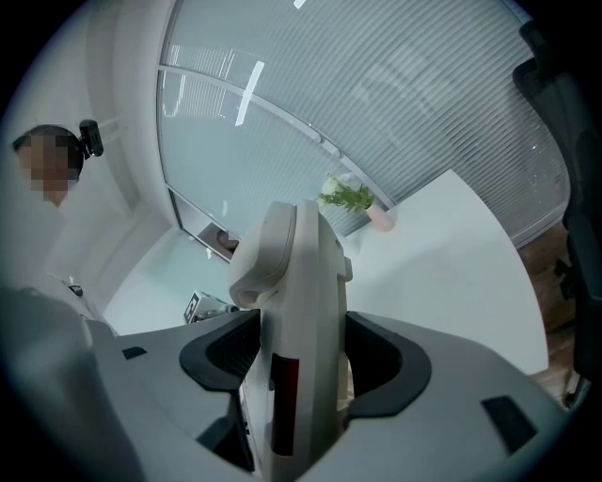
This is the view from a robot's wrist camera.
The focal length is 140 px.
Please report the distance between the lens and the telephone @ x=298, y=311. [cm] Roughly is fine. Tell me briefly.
The telephone @ x=298, y=311 appears at a camera distance of 7 cm.
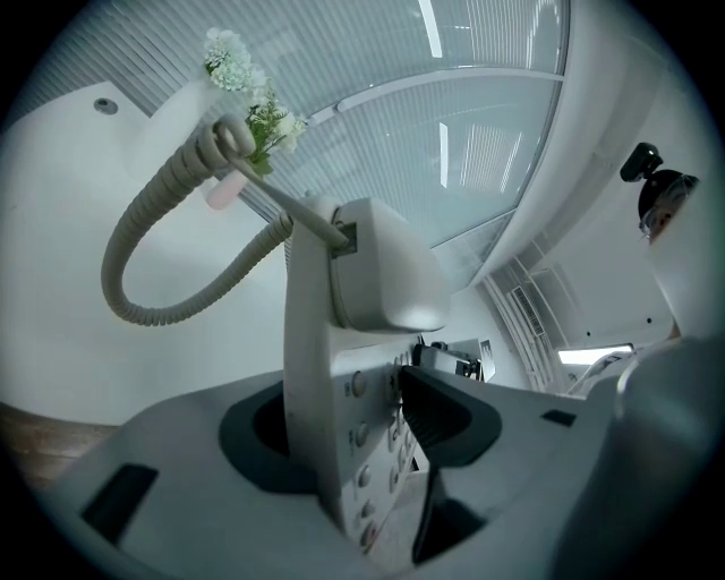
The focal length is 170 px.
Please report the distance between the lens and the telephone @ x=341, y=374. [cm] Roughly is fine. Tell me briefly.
The telephone @ x=341, y=374 appears at a camera distance of 5 cm.
